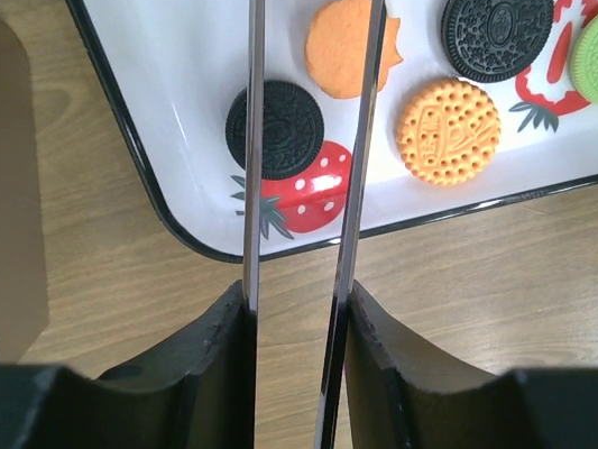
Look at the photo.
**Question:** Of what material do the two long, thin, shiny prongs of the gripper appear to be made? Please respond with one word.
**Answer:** Metal

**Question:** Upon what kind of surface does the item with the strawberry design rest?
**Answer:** It rests on a surface with a wood-grain appearance.

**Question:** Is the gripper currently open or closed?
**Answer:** The gripper is open.

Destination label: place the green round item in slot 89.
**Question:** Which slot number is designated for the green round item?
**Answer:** The green round item is designated for slot 89.

**Question:** From the point at 141,285, how far is the point at 192,6? (Unit: cm) Return JSON.
**Answer:** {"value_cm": 15.1}

**Question:** Need to know the nearer one: the point at 193,331 or the tray seen at 163,207. Return JSON.
**Answer:** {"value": "point at 193,331"}

